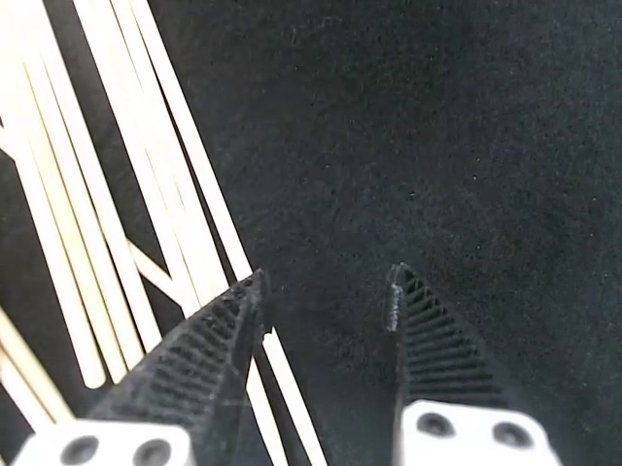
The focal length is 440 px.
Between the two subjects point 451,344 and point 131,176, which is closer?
point 451,344

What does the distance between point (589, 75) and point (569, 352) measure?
0.114m

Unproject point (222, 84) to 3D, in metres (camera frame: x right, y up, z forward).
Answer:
(-0.030, 0.051, 0.160)

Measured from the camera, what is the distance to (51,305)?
147 millimetres

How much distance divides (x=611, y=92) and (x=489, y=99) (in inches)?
2.22

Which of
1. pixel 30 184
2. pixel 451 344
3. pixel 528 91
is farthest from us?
pixel 528 91

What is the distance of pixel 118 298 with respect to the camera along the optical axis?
0.481 feet

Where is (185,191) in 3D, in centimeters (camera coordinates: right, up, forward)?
(-4.2, 1.2, 15.4)

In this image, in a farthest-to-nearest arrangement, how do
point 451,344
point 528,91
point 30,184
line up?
point 528,91 → point 30,184 → point 451,344

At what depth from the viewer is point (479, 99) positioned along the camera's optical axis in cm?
17.5

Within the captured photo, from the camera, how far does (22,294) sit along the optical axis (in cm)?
14.6

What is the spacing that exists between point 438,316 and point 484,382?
0.075 ft

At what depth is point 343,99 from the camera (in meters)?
0.166

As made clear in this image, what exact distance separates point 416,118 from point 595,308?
0.344ft

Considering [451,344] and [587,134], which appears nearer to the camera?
[451,344]

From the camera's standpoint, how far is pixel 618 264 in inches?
7.10

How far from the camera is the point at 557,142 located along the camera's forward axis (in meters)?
0.179

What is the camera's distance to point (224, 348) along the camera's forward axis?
0.331 ft

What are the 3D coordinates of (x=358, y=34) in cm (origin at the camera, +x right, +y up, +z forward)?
(2.0, 7.3, 16.9)

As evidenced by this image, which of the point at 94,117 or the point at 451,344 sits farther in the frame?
the point at 94,117

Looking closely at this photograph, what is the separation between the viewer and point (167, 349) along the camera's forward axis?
0.099m

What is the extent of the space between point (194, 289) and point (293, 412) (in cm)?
5.6

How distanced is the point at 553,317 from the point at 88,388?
173mm
